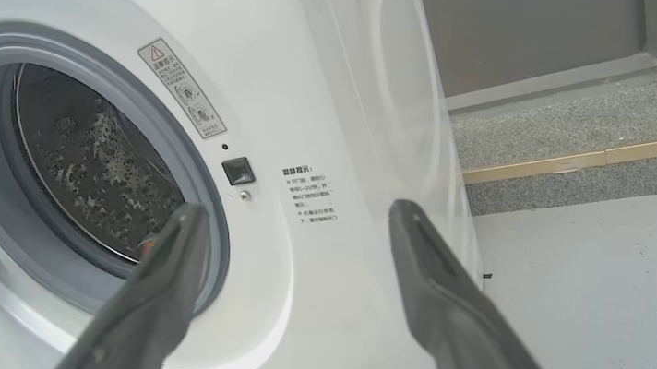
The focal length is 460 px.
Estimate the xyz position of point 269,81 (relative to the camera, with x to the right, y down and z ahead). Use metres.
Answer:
(-0.039, -0.067, 0.290)

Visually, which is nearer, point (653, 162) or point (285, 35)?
point (285, 35)

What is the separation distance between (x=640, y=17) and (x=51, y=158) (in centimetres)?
118.5

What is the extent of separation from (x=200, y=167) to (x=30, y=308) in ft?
1.234

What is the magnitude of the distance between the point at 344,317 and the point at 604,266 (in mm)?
623

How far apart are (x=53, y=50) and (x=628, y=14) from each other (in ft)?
3.734

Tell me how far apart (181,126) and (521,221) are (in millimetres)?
804

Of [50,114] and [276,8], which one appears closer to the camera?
[276,8]

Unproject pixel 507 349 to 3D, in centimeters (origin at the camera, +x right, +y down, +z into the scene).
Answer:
(2.7, 2.5, 7.1)

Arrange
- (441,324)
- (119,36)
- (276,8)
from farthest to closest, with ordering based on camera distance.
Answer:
(119,36) → (276,8) → (441,324)

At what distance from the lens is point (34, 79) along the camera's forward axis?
517 millimetres

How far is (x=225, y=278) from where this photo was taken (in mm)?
429

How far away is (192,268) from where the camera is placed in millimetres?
91

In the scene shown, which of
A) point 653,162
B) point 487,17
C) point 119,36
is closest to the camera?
point 119,36

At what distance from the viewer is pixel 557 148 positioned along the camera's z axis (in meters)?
0.939

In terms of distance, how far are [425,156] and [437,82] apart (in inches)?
7.60

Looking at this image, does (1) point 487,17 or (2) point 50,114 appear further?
(1) point 487,17

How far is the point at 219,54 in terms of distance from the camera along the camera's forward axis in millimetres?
291

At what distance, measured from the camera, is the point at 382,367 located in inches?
15.57

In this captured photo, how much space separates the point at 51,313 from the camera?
1.830ft

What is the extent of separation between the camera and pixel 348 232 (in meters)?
0.335

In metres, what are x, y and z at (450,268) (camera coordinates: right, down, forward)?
(0.022, 0.015, 0.086)

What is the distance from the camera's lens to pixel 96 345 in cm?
6.9
